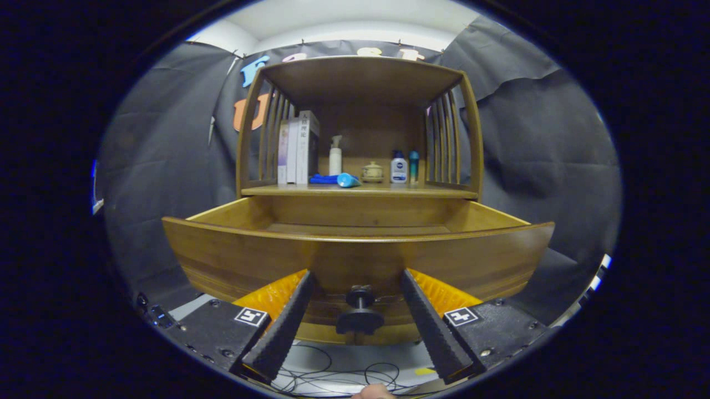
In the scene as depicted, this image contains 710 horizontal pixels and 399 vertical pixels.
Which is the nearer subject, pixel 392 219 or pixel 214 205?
pixel 392 219

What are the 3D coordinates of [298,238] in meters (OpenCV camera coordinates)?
(-0.048, 0.033, 0.131)

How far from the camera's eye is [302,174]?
53.0 cm

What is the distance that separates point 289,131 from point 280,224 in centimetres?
33.5

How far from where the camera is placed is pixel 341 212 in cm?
44.6

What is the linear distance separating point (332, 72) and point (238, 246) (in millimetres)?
517

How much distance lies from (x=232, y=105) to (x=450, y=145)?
128.5 cm

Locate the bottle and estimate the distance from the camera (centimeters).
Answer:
[399, 168], 64.0 centimeters

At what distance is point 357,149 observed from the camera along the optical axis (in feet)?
2.184

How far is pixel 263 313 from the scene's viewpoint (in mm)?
63

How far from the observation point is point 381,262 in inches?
5.32

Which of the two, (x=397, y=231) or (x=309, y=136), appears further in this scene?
(x=309, y=136)

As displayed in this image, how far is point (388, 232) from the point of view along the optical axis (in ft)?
1.398

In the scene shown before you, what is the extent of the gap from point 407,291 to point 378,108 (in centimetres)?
72.4

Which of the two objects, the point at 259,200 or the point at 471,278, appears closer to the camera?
the point at 471,278

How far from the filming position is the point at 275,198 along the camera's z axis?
43.5 cm

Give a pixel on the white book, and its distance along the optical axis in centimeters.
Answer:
(303, 146), 51.3 centimeters

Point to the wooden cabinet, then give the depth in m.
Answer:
(360, 89), 0.482 m

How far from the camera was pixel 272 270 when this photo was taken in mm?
137

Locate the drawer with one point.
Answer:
(355, 252)

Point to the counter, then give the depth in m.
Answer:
[361,190], 0.352 m

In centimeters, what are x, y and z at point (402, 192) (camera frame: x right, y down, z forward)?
(8.4, -2.2, 35.1)
